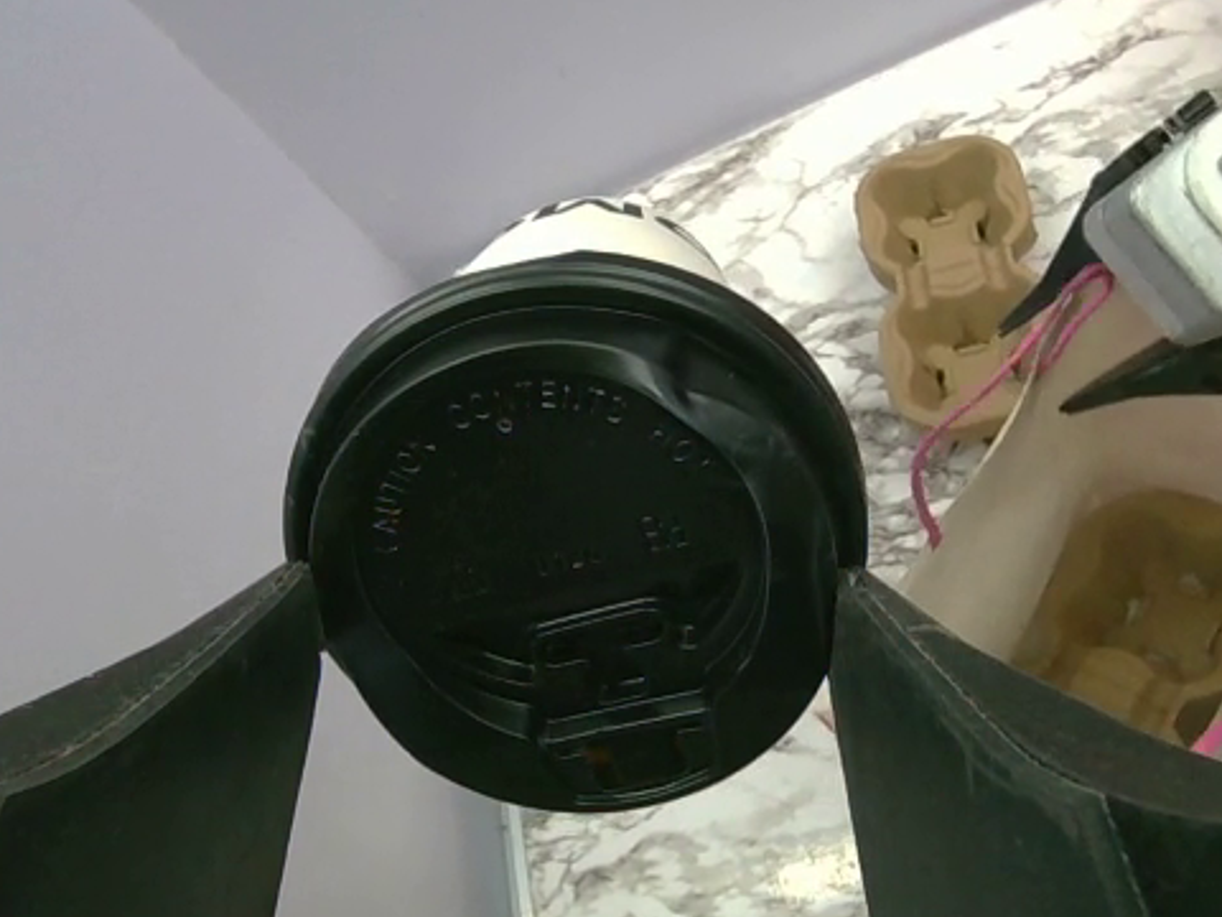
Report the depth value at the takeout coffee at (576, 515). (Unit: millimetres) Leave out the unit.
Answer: 140
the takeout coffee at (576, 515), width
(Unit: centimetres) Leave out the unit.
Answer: 8.2
